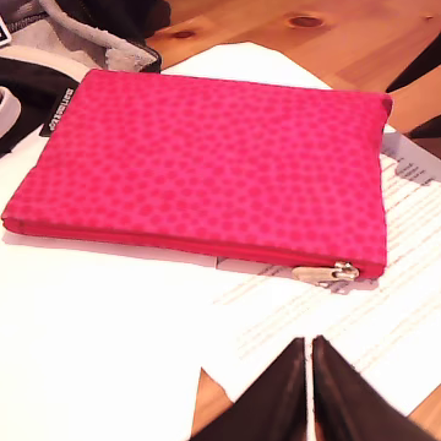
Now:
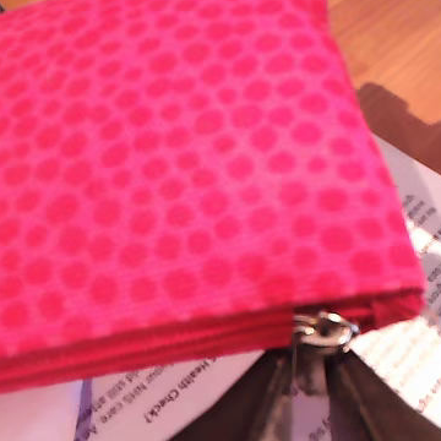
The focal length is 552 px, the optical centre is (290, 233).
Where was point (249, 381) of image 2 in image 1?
on the gripper
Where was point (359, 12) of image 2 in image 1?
[381, 58]
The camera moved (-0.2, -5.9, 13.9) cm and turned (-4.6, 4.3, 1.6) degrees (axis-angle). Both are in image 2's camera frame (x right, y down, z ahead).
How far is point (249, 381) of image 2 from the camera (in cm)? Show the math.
Match in image 1: it moves with the camera, so can't triangulate
Depth: about 10.6 cm
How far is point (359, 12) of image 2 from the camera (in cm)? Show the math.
Match in image 1: (381, 58)
Lens distortion: small
With the camera's turn undone = (381, 58) rotated by (4.6, -4.3, -1.6) degrees = (335, 8)
Disparity in x = 335 - 359 = -24 px
Pixels from centre = 335 - 290 = 45 px
Depth = (focal length * move right - pixels from centre * move ahead) / disparity = (552 * (-0.2) - 45 * 13.9) / (-24) = (-110.4 - 625.5) / (-24) = -735.9 / (-24) = 30.7 cm
